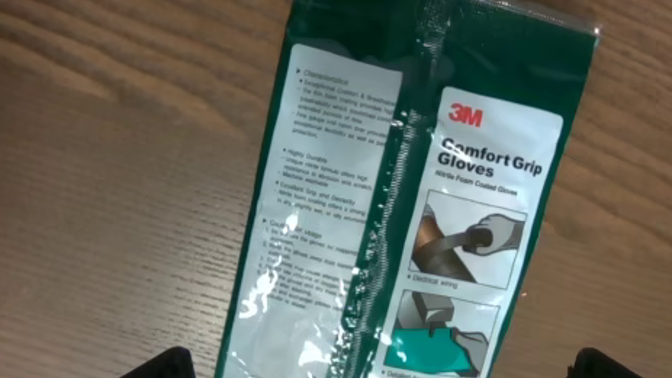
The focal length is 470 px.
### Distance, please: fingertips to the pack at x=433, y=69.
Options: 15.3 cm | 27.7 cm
15.3 cm

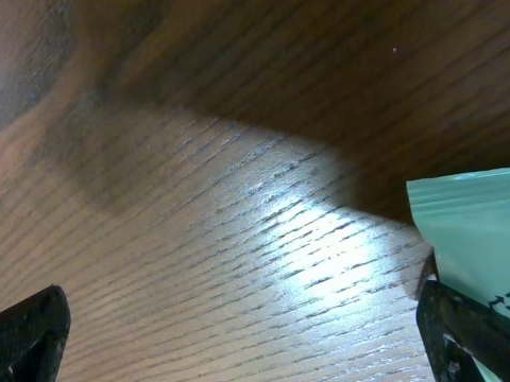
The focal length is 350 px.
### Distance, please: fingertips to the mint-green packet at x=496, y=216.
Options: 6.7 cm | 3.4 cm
6.7 cm

